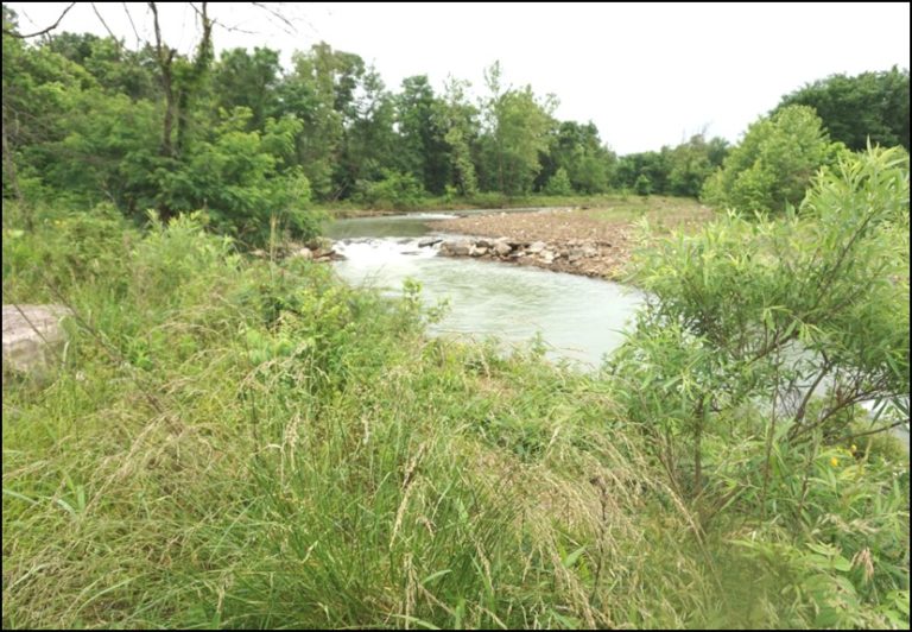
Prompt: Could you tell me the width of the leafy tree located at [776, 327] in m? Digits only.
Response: 2.50

